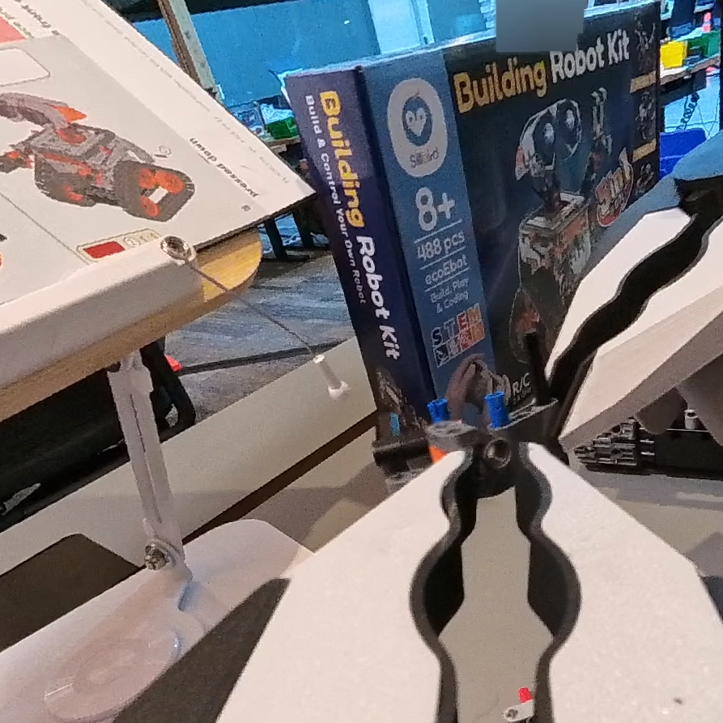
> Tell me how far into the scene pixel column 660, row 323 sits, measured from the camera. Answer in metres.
0.166 metres
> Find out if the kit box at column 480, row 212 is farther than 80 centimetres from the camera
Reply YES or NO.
NO
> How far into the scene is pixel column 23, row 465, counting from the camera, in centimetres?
138.9 centimetres
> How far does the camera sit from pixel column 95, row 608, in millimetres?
391 millimetres
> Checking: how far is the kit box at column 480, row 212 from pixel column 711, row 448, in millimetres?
199 millimetres
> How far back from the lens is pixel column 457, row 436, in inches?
5.9 inches
